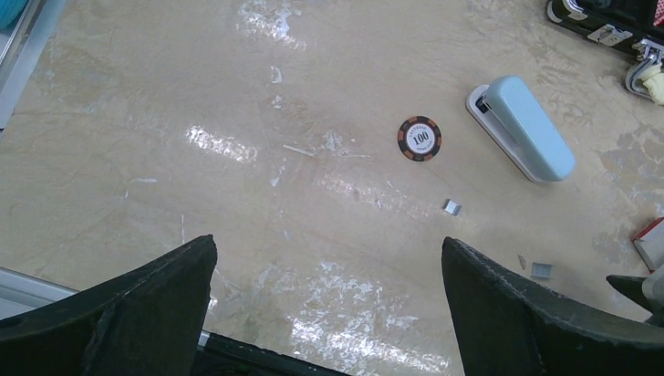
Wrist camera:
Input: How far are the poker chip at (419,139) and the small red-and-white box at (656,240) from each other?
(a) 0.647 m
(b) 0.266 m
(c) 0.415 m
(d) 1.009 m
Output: b
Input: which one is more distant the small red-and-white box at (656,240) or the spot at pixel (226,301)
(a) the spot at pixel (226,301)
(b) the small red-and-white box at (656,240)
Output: b
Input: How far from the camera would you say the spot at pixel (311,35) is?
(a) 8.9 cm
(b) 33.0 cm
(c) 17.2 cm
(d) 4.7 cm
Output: b
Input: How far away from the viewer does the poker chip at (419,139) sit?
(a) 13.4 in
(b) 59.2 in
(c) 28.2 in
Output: a
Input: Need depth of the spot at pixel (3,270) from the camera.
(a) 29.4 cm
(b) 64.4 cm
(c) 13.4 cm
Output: a
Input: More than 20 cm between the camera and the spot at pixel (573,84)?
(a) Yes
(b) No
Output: a
